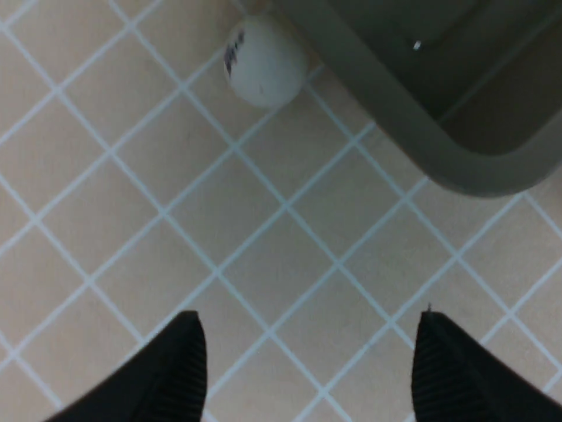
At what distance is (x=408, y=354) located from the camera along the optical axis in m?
0.265

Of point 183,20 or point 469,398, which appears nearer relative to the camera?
point 469,398

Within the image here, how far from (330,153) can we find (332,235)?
4.2 cm

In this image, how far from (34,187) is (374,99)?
180 millimetres

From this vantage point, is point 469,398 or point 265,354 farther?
point 265,354

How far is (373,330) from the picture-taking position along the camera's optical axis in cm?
26.5

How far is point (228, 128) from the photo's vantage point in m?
0.272

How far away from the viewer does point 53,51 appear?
274 millimetres

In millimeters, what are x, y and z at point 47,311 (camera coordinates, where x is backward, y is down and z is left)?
(-264, 49, 114)

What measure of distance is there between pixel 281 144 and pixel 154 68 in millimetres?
75

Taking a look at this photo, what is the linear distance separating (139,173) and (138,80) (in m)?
0.047

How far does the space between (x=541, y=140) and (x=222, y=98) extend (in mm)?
155

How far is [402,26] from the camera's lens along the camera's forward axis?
10.73 inches

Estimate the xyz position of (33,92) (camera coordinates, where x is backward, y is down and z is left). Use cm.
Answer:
(-27.3, -6.0, 12.4)

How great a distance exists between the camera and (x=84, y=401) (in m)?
0.080

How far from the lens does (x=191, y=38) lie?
0.903 ft

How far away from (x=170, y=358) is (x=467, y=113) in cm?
22.2

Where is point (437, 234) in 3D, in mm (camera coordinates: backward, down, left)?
(-269, 12, -80)

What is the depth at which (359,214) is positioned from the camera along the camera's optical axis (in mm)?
270

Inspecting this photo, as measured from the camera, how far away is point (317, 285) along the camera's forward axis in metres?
0.267
